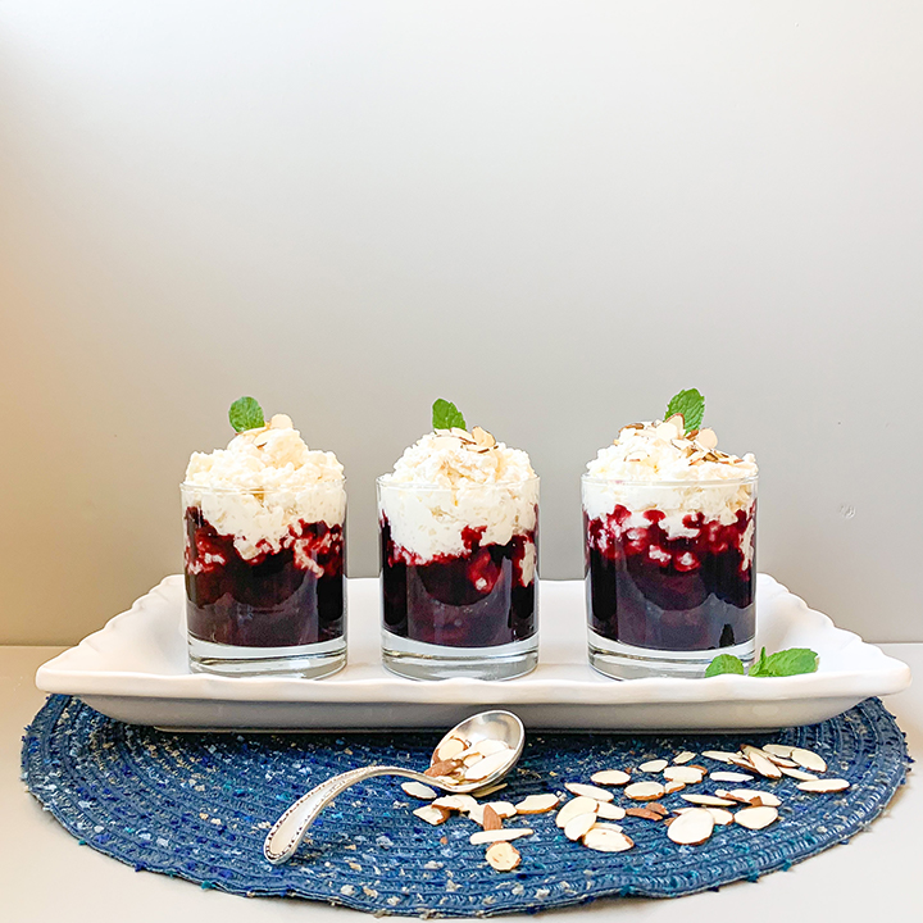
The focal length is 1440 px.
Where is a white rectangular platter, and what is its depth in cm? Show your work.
Position in the image: (395, 703)
Endpoints: (36, 677), (908, 677)
Size in pixels = 908 - 36 = 872 px
Actual size ≈ 37.0 cm
Depth = focal length · actual size / size in pixels = 1440 · 37.0 / 872 = 61.1 cm
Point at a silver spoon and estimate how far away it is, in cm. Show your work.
Position in the image: (337, 783)
Endpoints: (263, 845), (522, 727)
Size in pixels = √((522 - 263)² + (845 - 727)²) = 285 px
Actual size ≈ 10.6 cm
Depth = focal length · actual size / size in pixels = 1440 · 10.6 / 285 = 53.6 cm
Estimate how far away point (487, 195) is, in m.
0.797
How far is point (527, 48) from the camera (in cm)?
78.8
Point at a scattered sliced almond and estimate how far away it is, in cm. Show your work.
Position in the image: (499, 835)
Endpoints: (468, 839), (531, 831)
Size in pixels = √((531 - 468)² + (839 - 831)²) = 64 px
Actual size ≈ 2.3 cm
Depth = focal length · actual size / size in pixels = 1440 · 2.3 / 64 = 51.7 cm
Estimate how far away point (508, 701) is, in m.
0.605
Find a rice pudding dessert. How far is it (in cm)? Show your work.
Position in the image: (669, 551)
Endpoints: (667, 674), (672, 415)
Size in pixels = √((672 - 667)² + (674 - 415)²) = 259 px
Actual size ≈ 11.8 cm
Depth = focal length · actual size / size in pixels = 1440 · 11.8 / 259 = 65.6 cm
